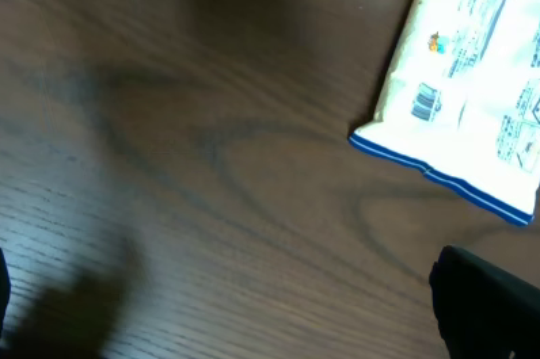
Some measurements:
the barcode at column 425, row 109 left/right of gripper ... right
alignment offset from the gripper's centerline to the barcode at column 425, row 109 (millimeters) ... right: 141; down: 52
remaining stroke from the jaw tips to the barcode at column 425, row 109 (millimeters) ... 197
